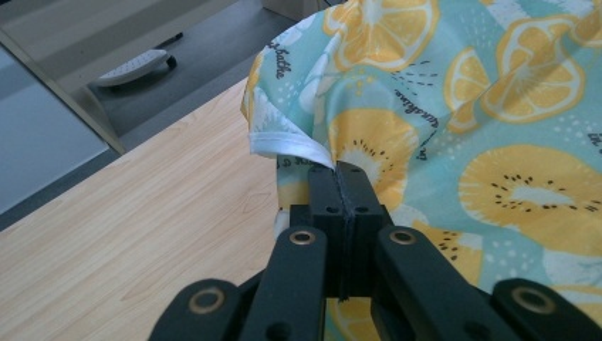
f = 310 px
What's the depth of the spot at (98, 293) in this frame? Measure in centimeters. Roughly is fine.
It's roughly 28 centimeters from the lens.
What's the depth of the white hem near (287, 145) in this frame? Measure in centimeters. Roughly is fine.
It's roughly 11 centimeters from the lens.
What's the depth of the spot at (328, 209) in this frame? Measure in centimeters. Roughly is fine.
It's roughly 8 centimeters from the lens.
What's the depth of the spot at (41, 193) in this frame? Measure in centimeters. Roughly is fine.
It's roughly 117 centimeters from the lens.
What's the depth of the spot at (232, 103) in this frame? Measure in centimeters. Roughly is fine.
It's roughly 40 centimeters from the lens.
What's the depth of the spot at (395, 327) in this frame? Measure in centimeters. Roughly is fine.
It's roughly 7 centimeters from the lens.
